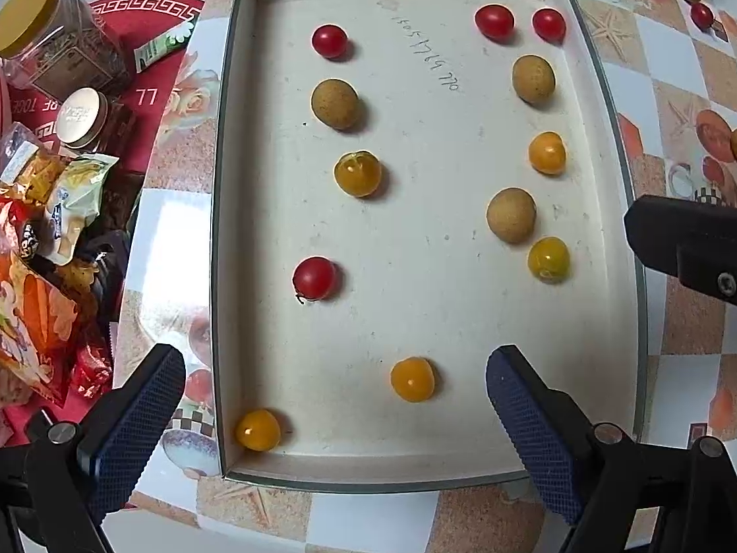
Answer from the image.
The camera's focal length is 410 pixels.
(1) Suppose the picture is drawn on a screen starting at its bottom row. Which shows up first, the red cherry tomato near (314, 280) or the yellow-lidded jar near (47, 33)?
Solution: the red cherry tomato
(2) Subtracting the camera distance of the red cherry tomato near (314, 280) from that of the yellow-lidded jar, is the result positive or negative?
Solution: positive
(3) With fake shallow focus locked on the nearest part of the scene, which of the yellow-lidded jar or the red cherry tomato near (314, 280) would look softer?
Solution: the yellow-lidded jar
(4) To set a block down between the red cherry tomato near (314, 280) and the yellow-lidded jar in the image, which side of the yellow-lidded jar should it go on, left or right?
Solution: right
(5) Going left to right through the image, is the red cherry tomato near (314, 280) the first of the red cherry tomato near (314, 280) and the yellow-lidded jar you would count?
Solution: no
